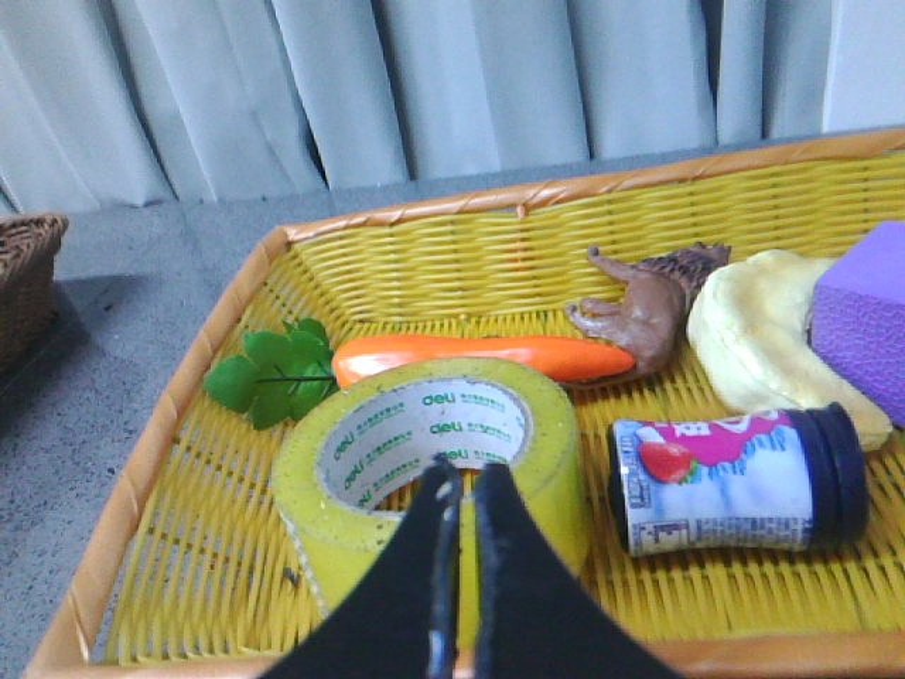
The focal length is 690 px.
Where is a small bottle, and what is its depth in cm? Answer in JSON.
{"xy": [771, 477], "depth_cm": 23.0}
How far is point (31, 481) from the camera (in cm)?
36.8
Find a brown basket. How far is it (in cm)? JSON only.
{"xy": [30, 236], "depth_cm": 49.9}
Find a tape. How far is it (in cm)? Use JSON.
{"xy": [478, 410], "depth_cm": 28.8}
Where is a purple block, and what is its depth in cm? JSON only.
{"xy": [859, 296], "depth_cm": 27.2}
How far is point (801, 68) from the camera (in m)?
0.534
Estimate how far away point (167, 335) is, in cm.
47.1
